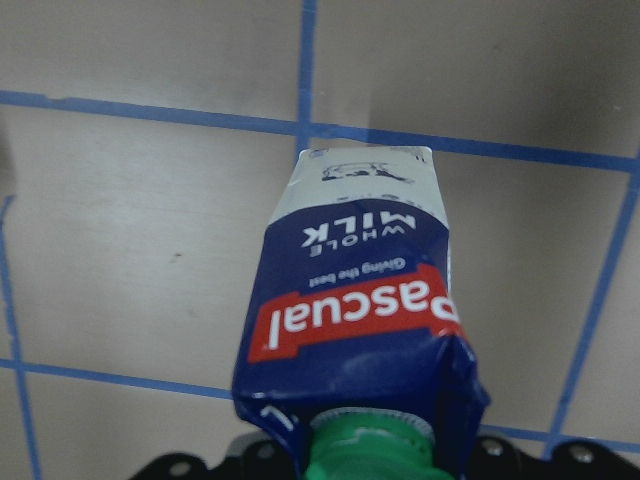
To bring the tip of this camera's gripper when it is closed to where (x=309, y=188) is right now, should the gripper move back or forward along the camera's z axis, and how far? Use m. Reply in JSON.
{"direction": "forward", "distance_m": 0.031}

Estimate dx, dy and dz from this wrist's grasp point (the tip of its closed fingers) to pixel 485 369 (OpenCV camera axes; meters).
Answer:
(0.123, 0.050, 0.225)

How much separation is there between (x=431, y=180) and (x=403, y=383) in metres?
0.121

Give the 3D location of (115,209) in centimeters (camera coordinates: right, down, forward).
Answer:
(-16.2, -2.4, 36.4)

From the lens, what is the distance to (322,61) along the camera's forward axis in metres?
0.315

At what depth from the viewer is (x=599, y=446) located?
10.6cm

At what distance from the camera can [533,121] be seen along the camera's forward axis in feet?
1.040

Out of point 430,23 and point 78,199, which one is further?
point 78,199

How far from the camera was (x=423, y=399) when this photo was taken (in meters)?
0.107

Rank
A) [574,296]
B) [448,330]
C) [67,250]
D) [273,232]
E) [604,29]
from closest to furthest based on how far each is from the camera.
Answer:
[448,330] → [273,232] → [604,29] → [574,296] → [67,250]

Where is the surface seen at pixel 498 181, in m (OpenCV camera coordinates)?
(0.126, -0.042, 0.332)

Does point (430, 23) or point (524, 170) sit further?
point (524, 170)

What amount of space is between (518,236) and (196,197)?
0.243 metres

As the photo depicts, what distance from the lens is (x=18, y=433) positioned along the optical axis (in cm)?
45.3

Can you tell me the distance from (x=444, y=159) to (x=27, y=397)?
0.432m

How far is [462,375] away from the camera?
10.7 cm

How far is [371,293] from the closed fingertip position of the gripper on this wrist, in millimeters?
57

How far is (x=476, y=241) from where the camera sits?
0.348m

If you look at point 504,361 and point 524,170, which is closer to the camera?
point 524,170

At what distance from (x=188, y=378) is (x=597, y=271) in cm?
34.6

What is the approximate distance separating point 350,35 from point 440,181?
4.64 inches

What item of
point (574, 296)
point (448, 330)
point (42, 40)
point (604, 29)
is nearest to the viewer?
point (448, 330)

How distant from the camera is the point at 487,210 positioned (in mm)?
340

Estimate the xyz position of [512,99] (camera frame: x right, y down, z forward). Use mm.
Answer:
(128, -95, 313)

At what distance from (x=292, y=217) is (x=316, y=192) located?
0.020 m

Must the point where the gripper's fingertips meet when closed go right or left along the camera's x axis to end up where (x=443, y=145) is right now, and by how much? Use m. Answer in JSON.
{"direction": "right", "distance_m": 0.074}

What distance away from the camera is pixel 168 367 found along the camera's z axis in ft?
1.348
